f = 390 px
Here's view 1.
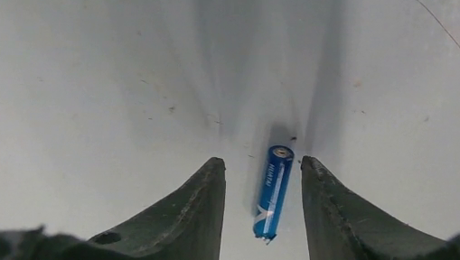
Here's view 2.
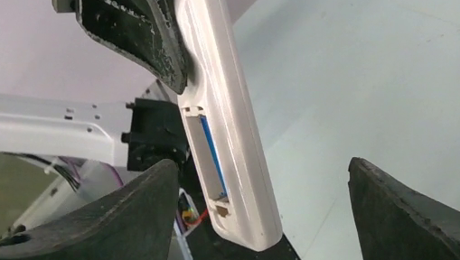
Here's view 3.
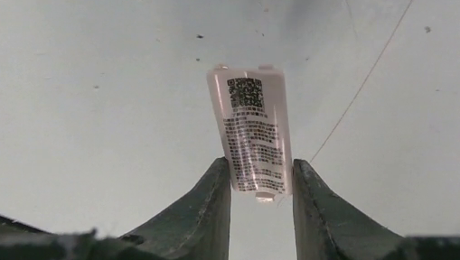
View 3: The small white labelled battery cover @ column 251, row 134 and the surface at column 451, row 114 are 10.8 cm apart.
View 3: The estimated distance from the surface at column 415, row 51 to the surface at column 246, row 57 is 7.4 cm.
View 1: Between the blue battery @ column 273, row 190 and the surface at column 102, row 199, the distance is 8.4 cm.
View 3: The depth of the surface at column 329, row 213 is 8.8 cm.
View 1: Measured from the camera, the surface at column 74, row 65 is 15.6 cm away.
